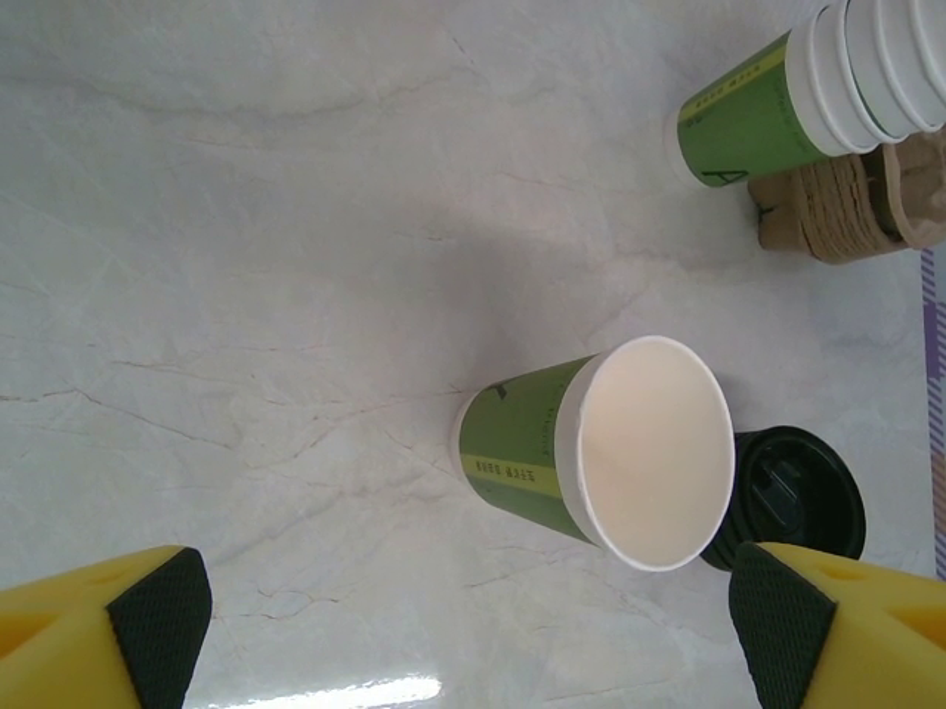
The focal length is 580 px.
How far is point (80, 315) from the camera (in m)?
0.217
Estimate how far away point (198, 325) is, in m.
0.238
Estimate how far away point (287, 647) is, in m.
0.244
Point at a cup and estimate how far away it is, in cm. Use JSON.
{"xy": [609, 449], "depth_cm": 29.2}
